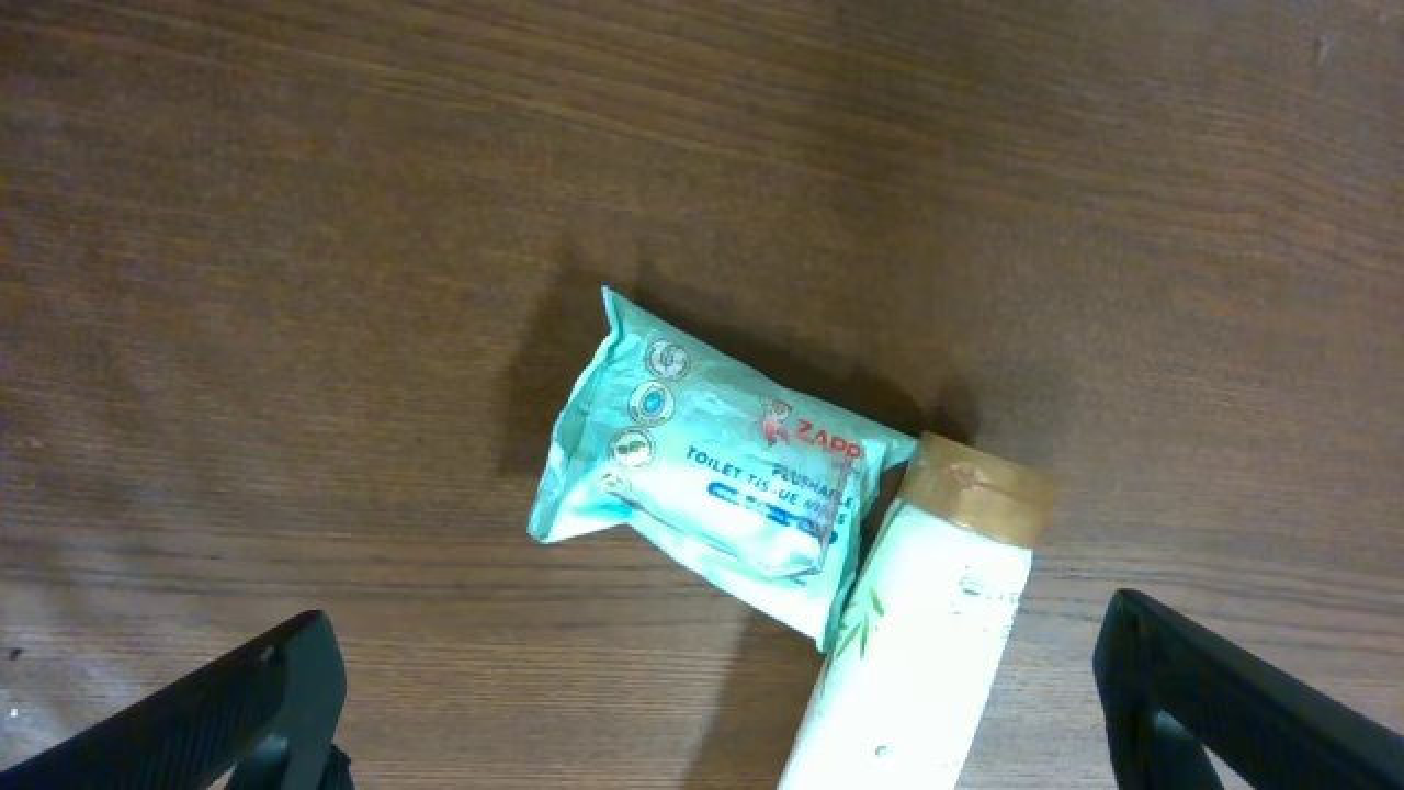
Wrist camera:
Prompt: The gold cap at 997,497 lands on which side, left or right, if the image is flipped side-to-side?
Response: Left

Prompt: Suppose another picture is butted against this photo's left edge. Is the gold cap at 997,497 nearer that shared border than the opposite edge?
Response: No

